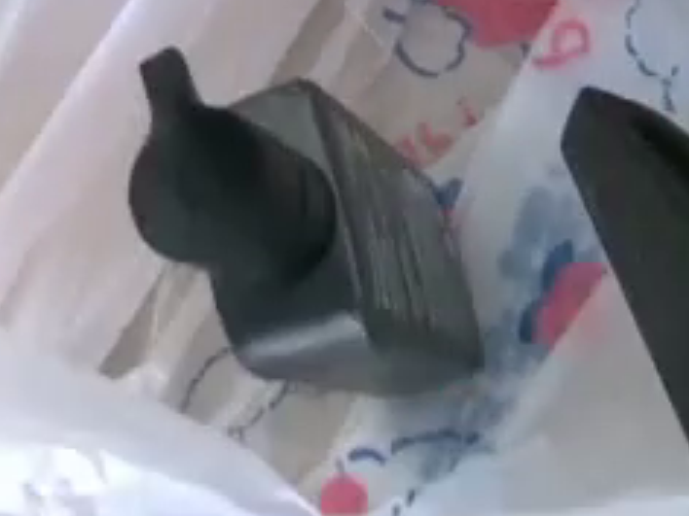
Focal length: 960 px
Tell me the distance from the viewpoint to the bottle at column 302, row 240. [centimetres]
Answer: ~20.3 centimetres
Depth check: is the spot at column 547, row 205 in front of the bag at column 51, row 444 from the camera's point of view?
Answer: no
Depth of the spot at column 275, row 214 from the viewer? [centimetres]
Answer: ~19.3 centimetres
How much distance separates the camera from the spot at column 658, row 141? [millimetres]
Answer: ~115 millimetres
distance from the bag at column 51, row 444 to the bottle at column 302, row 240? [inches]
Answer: ~2.6 inches
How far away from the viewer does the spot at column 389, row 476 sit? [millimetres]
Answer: ~289 millimetres
